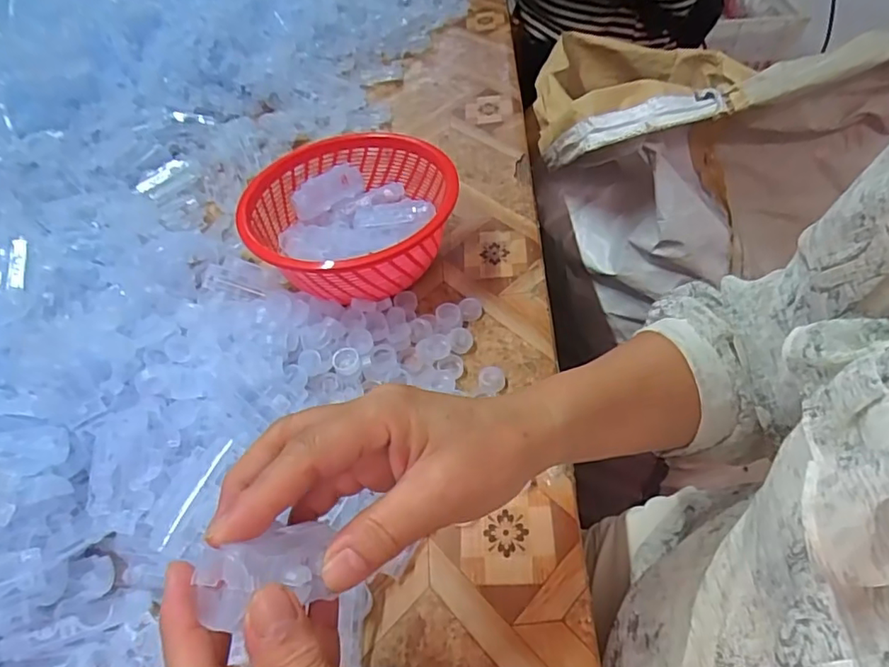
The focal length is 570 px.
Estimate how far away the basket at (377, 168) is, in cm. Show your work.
Edges: (235, 209), (453, 209)
Actual span ~ 19.0 cm
Apparent span = 453 - 235 = 218 px
Depth = focal length * actual span / apparent span = 570 * 19.0 / 218 = 49.7 cm
